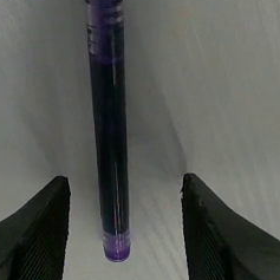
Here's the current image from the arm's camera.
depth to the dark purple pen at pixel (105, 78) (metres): 0.128
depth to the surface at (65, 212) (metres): 0.132
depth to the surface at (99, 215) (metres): 0.166
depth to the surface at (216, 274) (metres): 0.085
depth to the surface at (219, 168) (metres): 0.154
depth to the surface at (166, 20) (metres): 0.126
